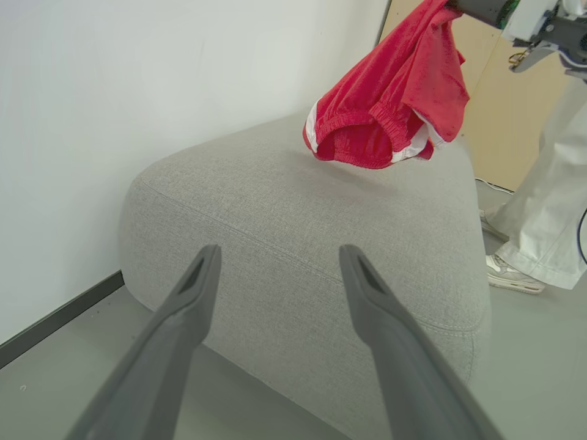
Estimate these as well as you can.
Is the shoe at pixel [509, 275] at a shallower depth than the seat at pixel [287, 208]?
No.
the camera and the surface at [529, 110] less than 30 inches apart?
No.
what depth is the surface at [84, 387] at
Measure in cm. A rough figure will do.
47 centimeters.
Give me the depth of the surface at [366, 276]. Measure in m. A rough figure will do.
0.10 meters.
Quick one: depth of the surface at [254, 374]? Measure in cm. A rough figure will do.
43 centimeters.
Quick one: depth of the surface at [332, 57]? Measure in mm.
1172 millimeters.
